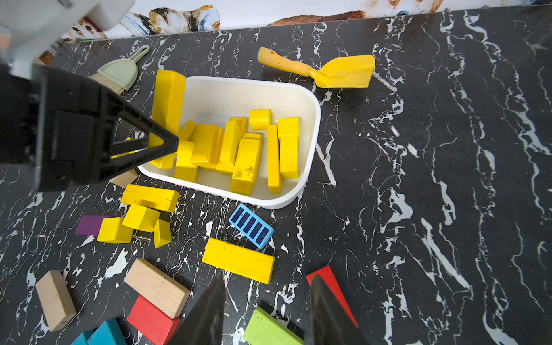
(1) If pixel rows were numbered from the bottom of the photo upward, which of the yellow block at (236, 259) or the yellow bar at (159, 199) would sit on a higher-numbered row?
Solution: the yellow bar
(2) Sweeping your gaze up the frame from its lower edge, which would you notice first, the yellow bar or the yellow block at (236, 259)?
Solution: the yellow block
(3) One statement says the yellow bar is right of the image centre; another says it is left. Which should be accepted, the second or the first?
Solution: the second
